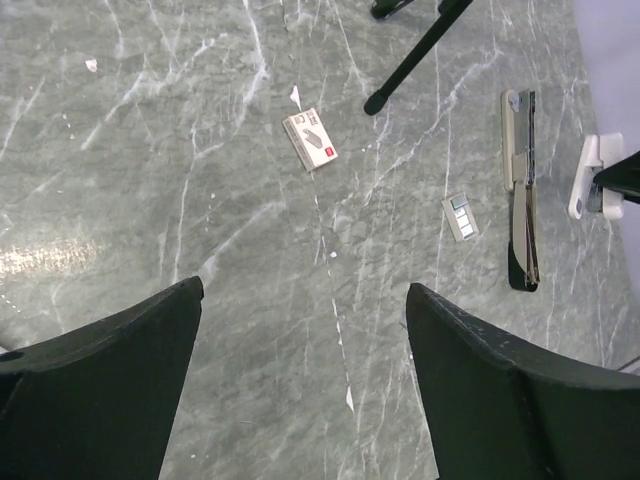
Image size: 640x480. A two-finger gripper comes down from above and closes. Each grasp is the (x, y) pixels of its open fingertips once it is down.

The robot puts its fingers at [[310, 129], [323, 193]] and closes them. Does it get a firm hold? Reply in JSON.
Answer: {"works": false, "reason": "finger_hits_object"}

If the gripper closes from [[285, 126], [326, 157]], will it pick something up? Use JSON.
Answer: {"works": false, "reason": "too_narrow"}

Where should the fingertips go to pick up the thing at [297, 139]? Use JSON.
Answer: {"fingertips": [[271, 116], [339, 166]]}

